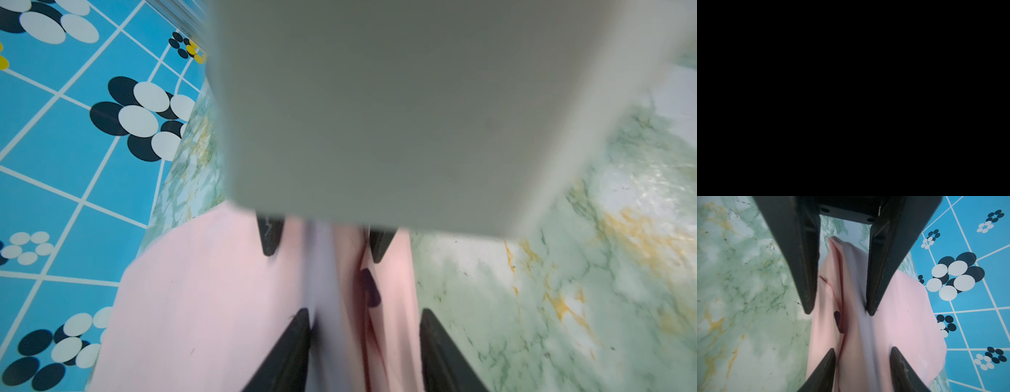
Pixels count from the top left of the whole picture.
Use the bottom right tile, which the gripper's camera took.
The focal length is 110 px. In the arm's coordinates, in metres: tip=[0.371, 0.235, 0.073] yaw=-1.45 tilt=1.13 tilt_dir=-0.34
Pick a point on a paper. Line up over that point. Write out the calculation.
Paper: at (900, 314)
Spot straight below the gripper: (860, 354)
Offset right in the picture ≈ 0.051 m
Offset up in the picture ≈ 0.040 m
Picture right, in the arm's axes = (cos(yaw), sin(yaw)) = (cos(-1.45), sin(-1.45)) = (0.121, -0.993)
Picture up, in the arm's axes = (-sin(yaw), cos(yaw)) = (0.993, 0.121)
Move = offset right × picture right + offset up × picture up = 0.051 × (0.121, -0.993) + 0.040 × (0.993, 0.121) = (0.046, -0.046) m
New position = tip + move = (0.371, 0.235) + (0.046, -0.046) = (0.417, 0.189) m
Length of the move = √(0.046² + (-0.046)²) = 0.065 m
Lined up before the move (within 0.02 m)? 0.065 ≥ 0.02, so no
